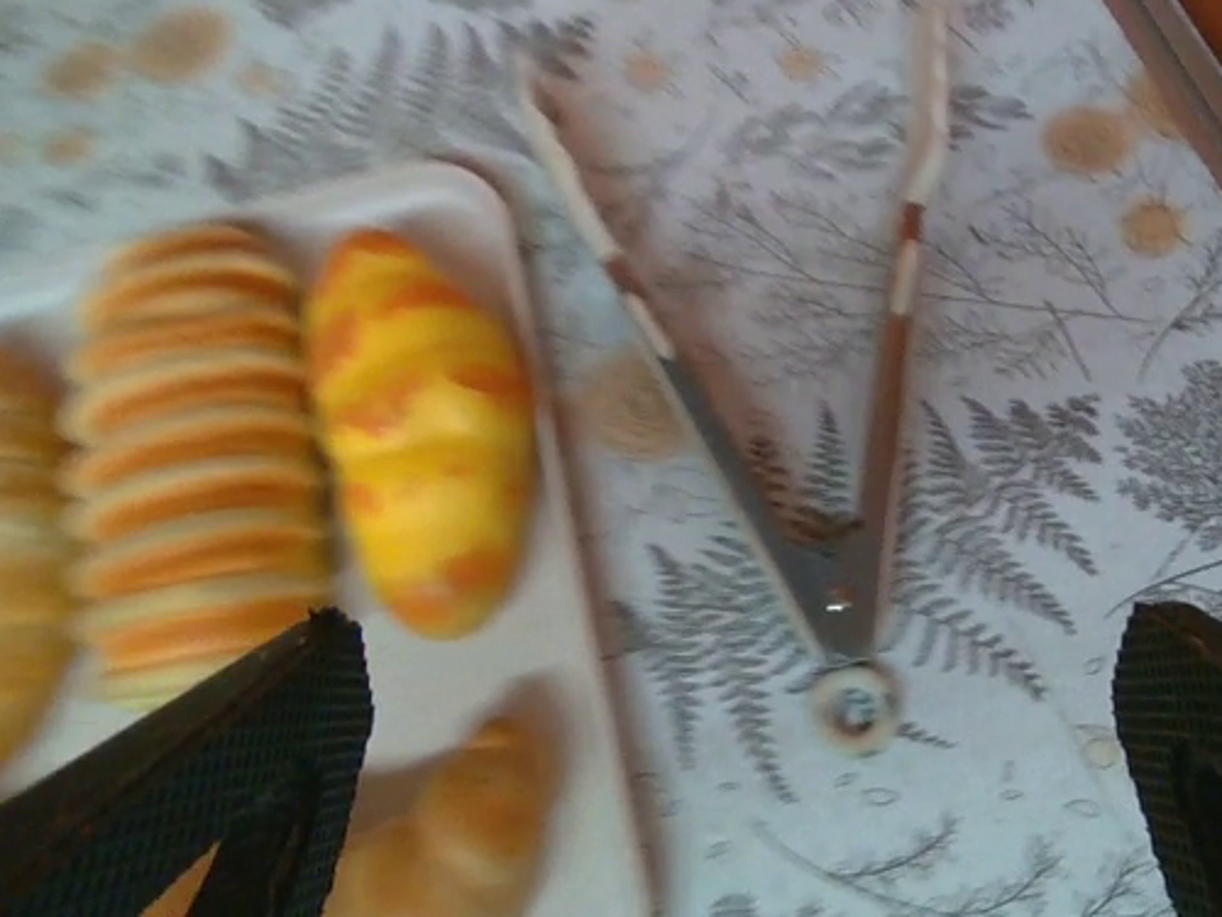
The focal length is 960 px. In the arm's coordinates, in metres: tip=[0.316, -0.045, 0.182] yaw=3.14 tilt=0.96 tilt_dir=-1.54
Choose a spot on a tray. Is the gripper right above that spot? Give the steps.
Tray: pixel (534, 659)
Spot straight below the gripper: (782, 773)
Error right in the picture ≈ -0.067 m
Error up in the picture ≈ 0.030 m
Picture right, in the arm's axes = (cos(yaw), sin(yaw)) = (cos(3.14), sin(3.14)) = (-1.000, 0.002)
Picture up, in the arm's axes = (-sin(yaw), cos(yaw)) = (-0.002, -1.000)
Move = error right × picture right + error up × picture up = -0.067 × (-1.000, 0.002) + 0.030 × (-0.002, -1.000) = (0.067, -0.030) m
Goal = tip + move = (0.316, -0.045) + (0.067, -0.030) = (0.383, -0.075) m
Length of the move = √(0.067² + (-0.030)²) = 0.073 m
Lined up (within 0.02 m)? 0.073 ≥ 0.02, so no
